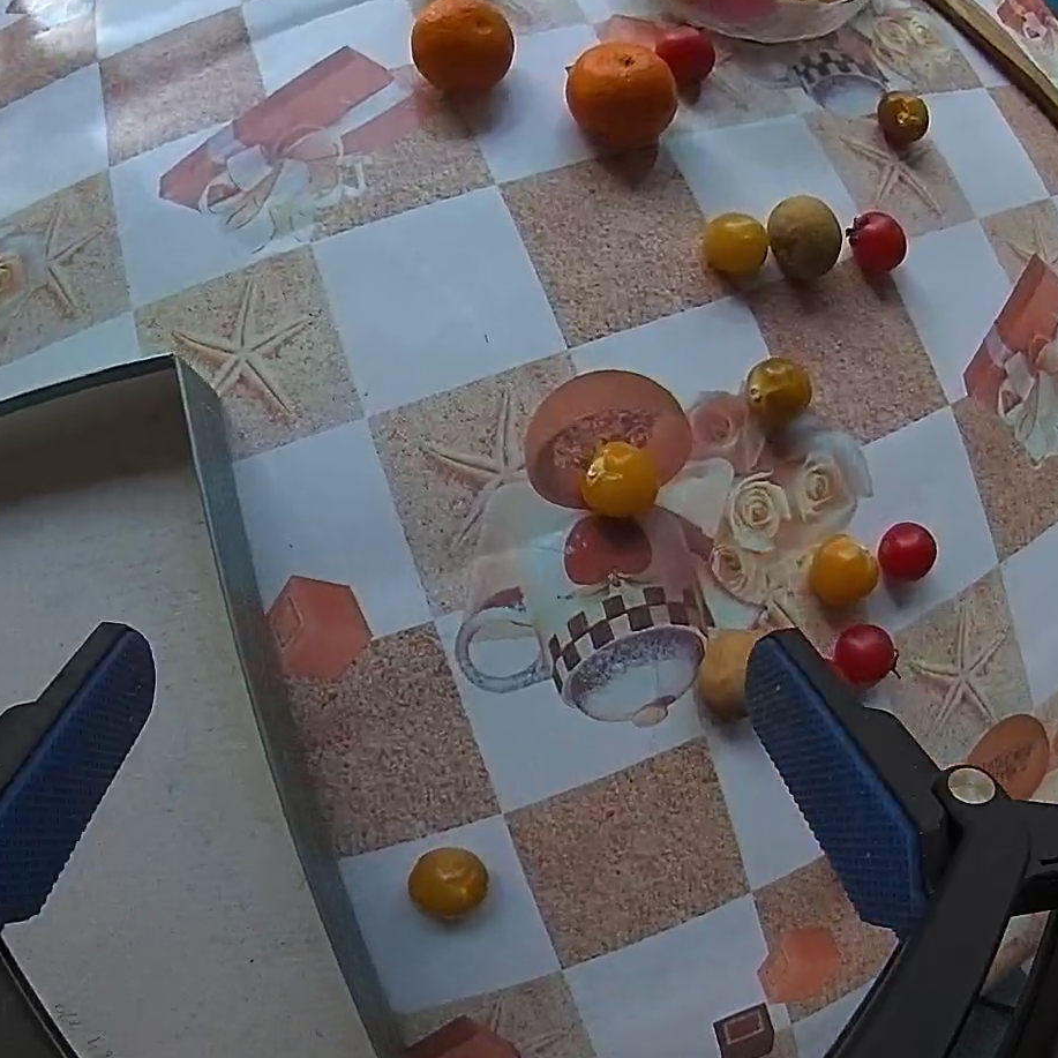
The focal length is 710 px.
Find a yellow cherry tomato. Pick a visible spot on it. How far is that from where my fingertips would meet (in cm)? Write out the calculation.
Where the fingertips would meet: at (444, 610), depth ~ 13.1 cm
Yellow cherry tomato: at (621, 482), depth ~ 19.5 cm
Ahead = object depth - fingertip depth = 19.5 - 13.1 = 6.4 cm
Right of the fingertips ~ 4.9 cm
Down from the fingertips ~ -1.9 cm
Distance = sqrt(ahead**2 + right**2 + down**2) = sqrt(6.4**2 + 4.9**2 + (-1.9)**2) = 8.3 cm
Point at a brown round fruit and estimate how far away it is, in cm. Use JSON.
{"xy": [807, 232], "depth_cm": 20.7}
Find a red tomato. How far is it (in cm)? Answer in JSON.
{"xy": [909, 550], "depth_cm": 18.9}
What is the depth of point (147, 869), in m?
0.179
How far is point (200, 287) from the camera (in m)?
0.229
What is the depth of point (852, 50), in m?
0.251
